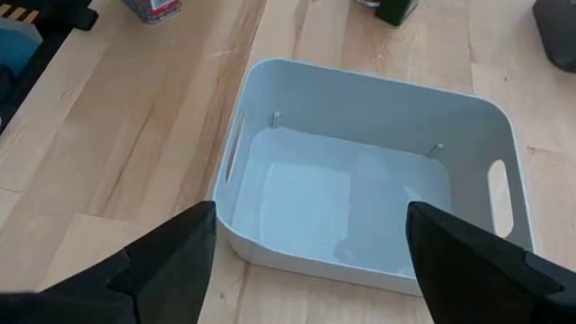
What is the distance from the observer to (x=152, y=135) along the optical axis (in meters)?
0.33

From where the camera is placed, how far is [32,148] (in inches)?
12.20

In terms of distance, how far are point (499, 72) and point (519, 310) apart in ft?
1.37

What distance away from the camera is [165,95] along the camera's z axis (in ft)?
1.15

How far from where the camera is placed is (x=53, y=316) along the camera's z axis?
0.135 ft

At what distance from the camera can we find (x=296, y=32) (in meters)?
0.41

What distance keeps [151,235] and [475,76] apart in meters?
0.41

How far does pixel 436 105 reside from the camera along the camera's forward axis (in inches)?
11.66

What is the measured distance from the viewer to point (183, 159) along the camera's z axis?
32.2cm

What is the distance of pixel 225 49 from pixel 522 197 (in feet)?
0.95

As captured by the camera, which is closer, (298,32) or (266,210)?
(266,210)

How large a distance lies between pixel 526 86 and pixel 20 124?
49.5cm

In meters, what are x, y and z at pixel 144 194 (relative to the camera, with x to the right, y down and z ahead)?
(-0.115, 0.025, 0.303)

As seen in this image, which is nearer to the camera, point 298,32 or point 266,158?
point 266,158

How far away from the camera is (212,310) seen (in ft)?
0.88

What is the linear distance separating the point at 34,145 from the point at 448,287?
13.26 inches

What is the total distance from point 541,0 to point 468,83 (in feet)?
0.55

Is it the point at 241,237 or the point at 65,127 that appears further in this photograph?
the point at 65,127

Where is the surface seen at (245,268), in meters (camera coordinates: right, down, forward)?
(-0.031, 0.079, 0.284)

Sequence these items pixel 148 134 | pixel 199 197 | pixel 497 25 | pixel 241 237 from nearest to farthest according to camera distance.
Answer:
pixel 241 237 → pixel 199 197 → pixel 148 134 → pixel 497 25

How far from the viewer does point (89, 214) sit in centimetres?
29.0

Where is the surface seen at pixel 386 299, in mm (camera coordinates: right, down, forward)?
(72, 101, 285)

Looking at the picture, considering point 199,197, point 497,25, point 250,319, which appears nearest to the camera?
point 250,319
